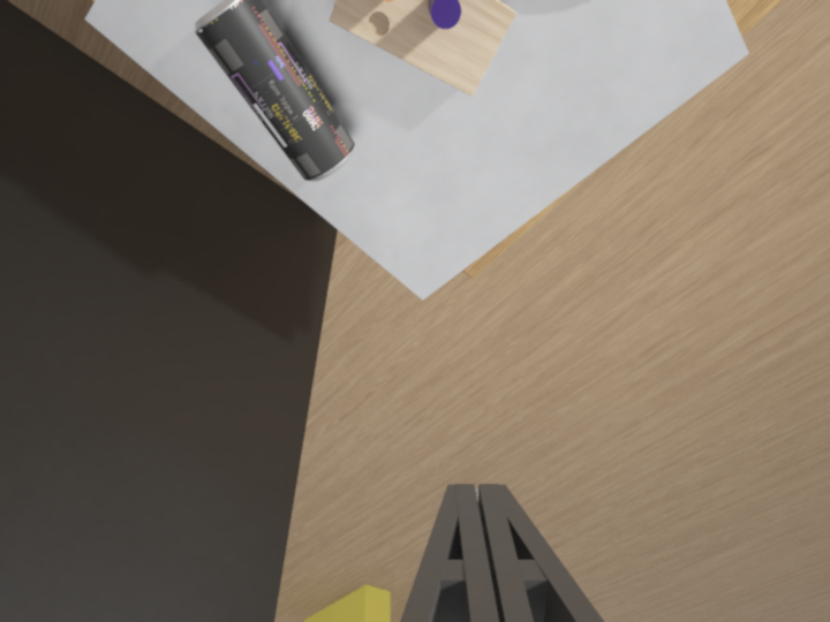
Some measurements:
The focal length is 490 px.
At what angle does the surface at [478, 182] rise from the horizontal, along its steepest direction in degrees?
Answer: approximately 0°
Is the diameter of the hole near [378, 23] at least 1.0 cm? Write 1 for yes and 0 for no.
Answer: 1
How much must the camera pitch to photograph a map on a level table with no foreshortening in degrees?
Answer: approximately 39°
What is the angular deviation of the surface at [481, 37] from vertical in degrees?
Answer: approximately 90°
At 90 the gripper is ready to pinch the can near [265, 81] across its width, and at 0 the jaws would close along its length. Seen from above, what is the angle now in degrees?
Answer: approximately 61°
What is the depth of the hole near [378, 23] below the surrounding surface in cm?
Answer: approximately 0.7 cm
